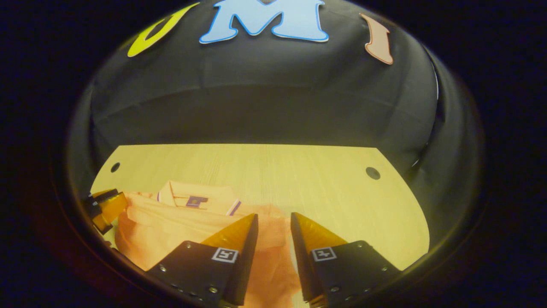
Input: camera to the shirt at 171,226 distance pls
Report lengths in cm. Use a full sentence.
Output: The shirt at 171,226 lies at roughly 15.1 centimetres from the camera.
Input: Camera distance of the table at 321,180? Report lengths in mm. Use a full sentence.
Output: The estimated depth of the table at 321,180 from the camera is 284 millimetres.
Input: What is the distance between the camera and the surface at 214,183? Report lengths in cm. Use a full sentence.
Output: From where the picture was taken, the surface at 214,183 is about 25.4 centimetres away.
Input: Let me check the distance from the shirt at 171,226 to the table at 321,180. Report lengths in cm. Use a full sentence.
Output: The actual distance between the shirt at 171,226 and the table at 321,180 is close to 31.8 centimetres.
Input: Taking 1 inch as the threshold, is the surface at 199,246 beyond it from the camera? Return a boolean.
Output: True
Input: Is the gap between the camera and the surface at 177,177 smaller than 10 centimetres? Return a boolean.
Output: False
